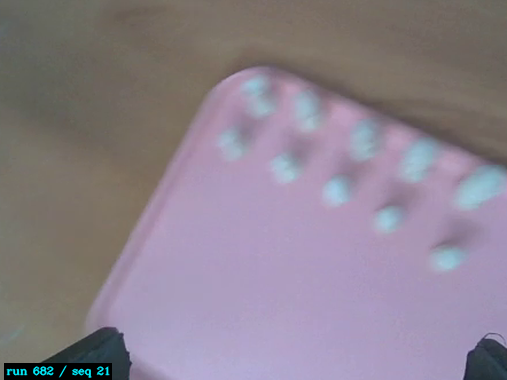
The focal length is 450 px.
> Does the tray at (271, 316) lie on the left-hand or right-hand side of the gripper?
left
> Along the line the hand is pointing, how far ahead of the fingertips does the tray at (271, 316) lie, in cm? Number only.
14.9
